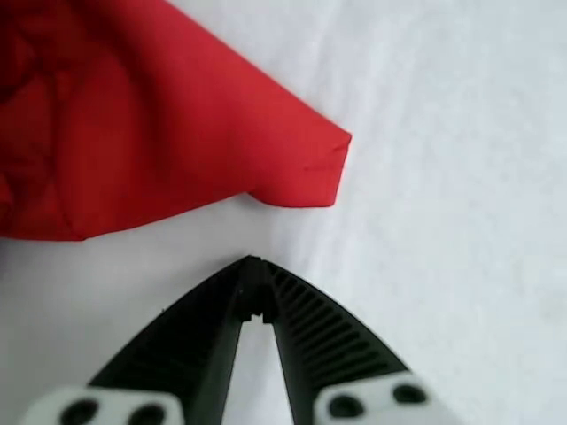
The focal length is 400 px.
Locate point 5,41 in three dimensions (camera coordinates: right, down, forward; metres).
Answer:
(-0.078, -0.048, 0.112)

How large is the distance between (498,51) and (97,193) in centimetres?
12.3

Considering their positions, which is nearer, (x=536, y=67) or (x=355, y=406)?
(x=355, y=406)

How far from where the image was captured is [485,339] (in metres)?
0.133

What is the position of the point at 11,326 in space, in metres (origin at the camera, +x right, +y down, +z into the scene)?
(-0.100, 0.042, 0.147)

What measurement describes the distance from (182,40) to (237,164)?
3.7 centimetres

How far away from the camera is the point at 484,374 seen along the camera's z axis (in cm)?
13.2

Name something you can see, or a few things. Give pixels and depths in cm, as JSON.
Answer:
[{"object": "red shirt", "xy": [159, 123], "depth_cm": 11.5}]

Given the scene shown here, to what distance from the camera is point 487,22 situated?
0.367 feet

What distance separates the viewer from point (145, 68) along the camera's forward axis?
110 mm

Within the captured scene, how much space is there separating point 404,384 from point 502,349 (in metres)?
0.074

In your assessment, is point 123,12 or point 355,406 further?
point 123,12

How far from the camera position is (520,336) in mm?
131

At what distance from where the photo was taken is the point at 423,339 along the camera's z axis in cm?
13.2

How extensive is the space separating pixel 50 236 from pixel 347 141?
0.318ft

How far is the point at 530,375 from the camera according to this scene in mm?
133

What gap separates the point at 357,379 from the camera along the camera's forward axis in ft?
0.274

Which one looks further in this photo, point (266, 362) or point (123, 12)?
point (266, 362)
